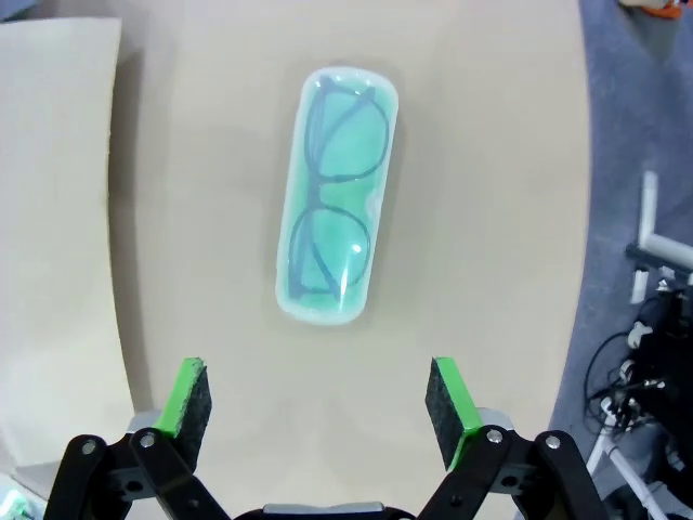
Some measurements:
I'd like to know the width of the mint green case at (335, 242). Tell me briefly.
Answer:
The true width of the mint green case at (335, 242) is 6.0 cm.
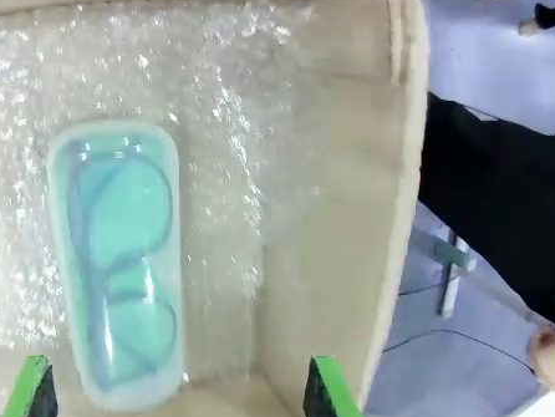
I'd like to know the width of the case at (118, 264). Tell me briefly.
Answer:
The true width of the case at (118, 264) is 5.9 cm.
